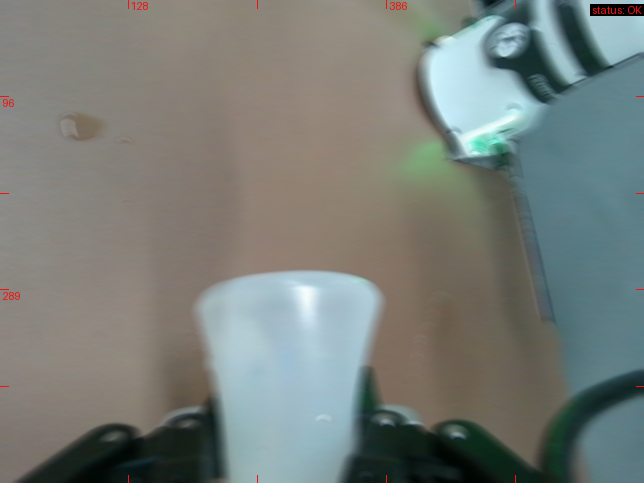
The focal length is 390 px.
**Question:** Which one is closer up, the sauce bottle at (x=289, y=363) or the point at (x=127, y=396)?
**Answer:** The sauce bottle at (x=289, y=363)

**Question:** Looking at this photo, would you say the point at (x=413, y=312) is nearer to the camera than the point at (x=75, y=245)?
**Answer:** No

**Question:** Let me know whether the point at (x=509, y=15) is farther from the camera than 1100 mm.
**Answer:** No

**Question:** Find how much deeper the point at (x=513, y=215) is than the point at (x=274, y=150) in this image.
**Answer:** 288 mm

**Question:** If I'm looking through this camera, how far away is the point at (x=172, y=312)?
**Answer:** 263 mm

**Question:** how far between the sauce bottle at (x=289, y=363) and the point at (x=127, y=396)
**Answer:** 171 mm

